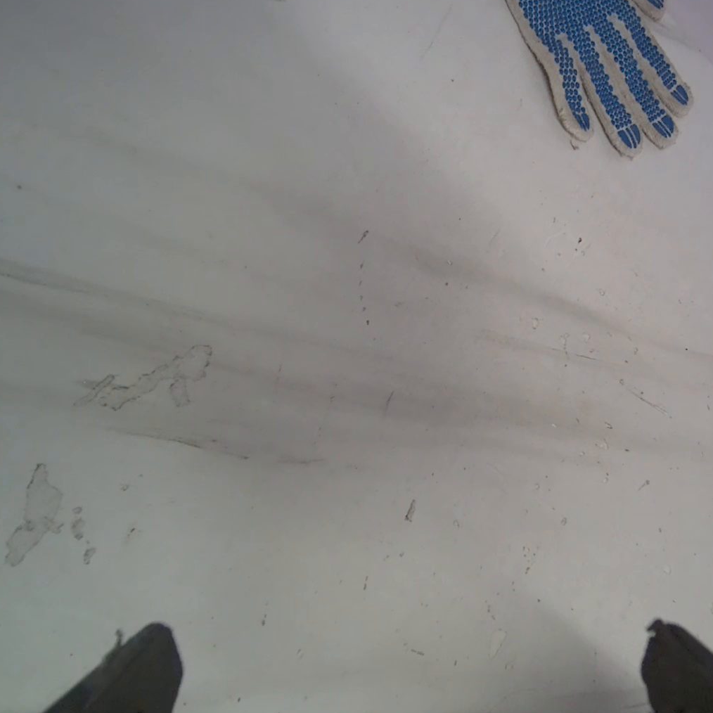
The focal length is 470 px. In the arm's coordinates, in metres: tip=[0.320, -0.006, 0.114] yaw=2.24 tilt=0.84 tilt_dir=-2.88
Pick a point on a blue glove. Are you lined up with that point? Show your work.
Blue glove: pixel (578, 18)
Spot straight below the gripper: (317, 593)
Offset right in the picture ≈ 0.145 m
Offset up in the picture ≈ 0.317 m
Picture right, in the arm's axes = (cos(yaw), sin(yaw)) = (cos(2.24), sin(2.24)) = (-0.620, 0.784)
Picture up, in the arm's axes = (-sin(yaw), cos(yaw)) = (-0.784, -0.620)
Move = offset right × picture right + offset up × picture up = 0.145 × (-0.620, 0.784) + 0.317 × (-0.784, -0.620) = (-0.338, -0.083) m
Goal = tip + move = (0.320, -0.006) + (-0.338, -0.083) = (-0.018, -0.089) m
Distance to move = √((-0.338)² + (-0.083)²) = 0.348 m
Lined up (within 0.02 m)? 0.348 ≥ 0.02, so no
